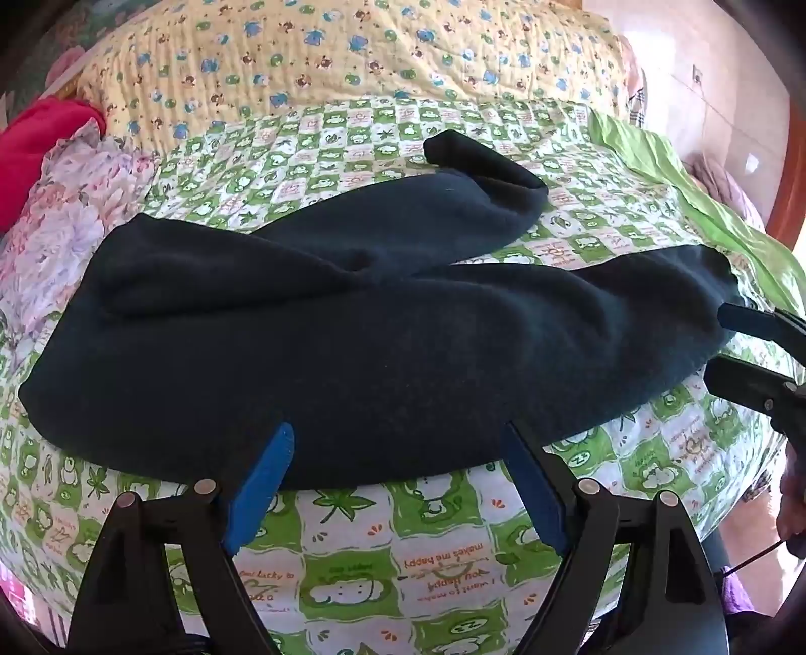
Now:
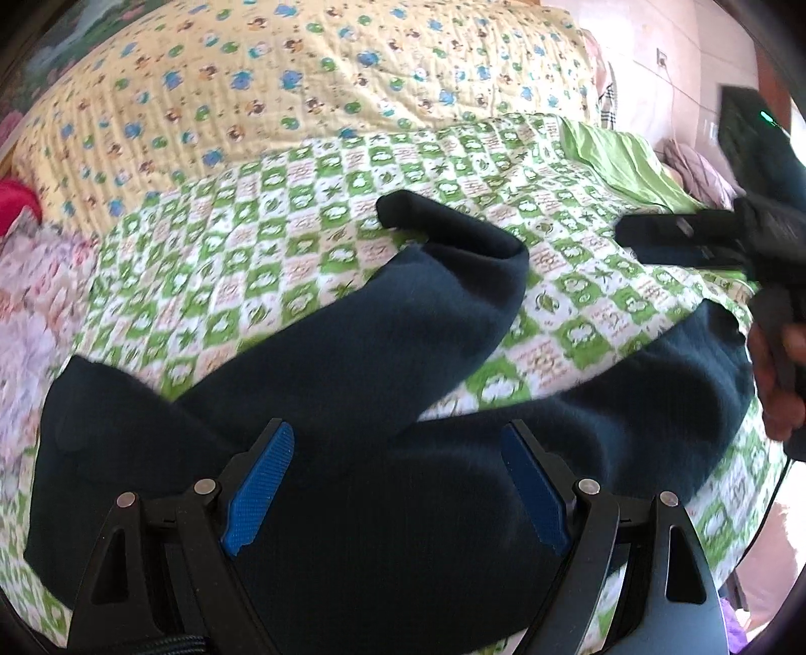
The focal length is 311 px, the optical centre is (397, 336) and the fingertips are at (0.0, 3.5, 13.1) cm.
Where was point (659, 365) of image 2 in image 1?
[654, 267]
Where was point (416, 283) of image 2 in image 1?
[455, 185]
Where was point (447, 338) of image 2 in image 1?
[477, 222]
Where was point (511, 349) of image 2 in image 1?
[528, 242]
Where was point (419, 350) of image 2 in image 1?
[455, 224]
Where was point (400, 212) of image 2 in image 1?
[444, 149]
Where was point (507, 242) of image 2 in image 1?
[531, 179]
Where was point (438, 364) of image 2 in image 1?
[468, 237]
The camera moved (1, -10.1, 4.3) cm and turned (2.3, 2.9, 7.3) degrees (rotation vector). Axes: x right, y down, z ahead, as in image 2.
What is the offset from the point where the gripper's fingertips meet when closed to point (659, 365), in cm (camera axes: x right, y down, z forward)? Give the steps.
Same point in image 1: (654, 267)
Lens distortion: too large to triangulate
Depth: about 16.2 cm
Right of the camera: about 18.7 cm
Down from the camera: about 2.0 cm
Offset = (right, down, depth) - fingertips = (18.7, 2.0, 16.2) - (0.0, 3.5, 13.1) = (18.7, -1.5, 3.1) cm
Between the fingers? no
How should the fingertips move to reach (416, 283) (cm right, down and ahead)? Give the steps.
Same point in image 1: (455, 185)
Lens distortion: too large to triangulate
Depth: about 23.5 cm
Right of the camera = (x - centre x) * depth / focal length = (416 - 397) * 23.5 / 311 = 1.4 cm
Down from the camera = (y - centre y) * depth / focal length = (283 - 336) * 23.5 / 311 = -4.0 cm
Offset = (right, down, depth) - fingertips = (1.4, -4.0, 23.5) - (0.0, 3.5, 13.1) = (1.4, -7.5, 10.4) cm
Between the fingers? no
